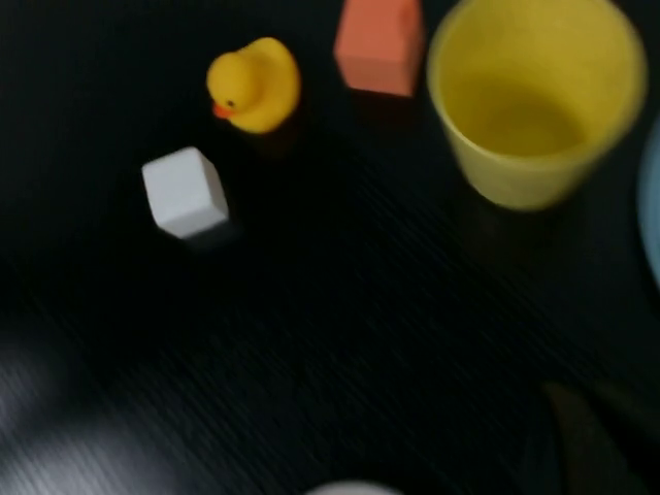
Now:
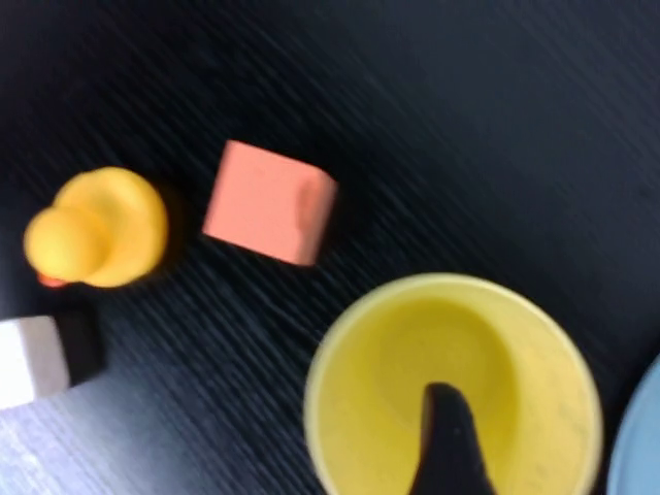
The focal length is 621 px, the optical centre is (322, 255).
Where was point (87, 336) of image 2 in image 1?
[242, 179]
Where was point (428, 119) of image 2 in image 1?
out of view
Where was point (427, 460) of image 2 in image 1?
on the gripper
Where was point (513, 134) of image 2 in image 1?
out of view
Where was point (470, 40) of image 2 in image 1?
out of view
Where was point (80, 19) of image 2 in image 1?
out of view
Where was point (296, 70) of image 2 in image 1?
out of view
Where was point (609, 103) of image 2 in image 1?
out of view
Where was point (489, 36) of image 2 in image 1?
out of view
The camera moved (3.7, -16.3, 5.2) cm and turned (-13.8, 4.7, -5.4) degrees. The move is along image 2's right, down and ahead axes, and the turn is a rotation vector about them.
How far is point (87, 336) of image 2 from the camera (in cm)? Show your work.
Same point in image 1: (242, 179)
Lens distortion: small
With the camera's turn undone = (242, 179) rotated by (13.8, -4.7, 5.4) degrees = (198, 7)
Disparity in y = 7 - 336 = -329 px
Pixels from centre = 7 - 255 = -248 px
Depth = (focal length * move down - pixels from centre * move ahead) / disparity = (621 * (-16.3) - (-248) * 5.2) / (-329) = (-10122.3 - (-1289.6)) / (-329) = -8832.7 / (-329) = 26.8 cm
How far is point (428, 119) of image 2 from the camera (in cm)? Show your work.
Same point in image 1: out of view, so can't triangulate
Depth by eye ≈ 25.0 cm
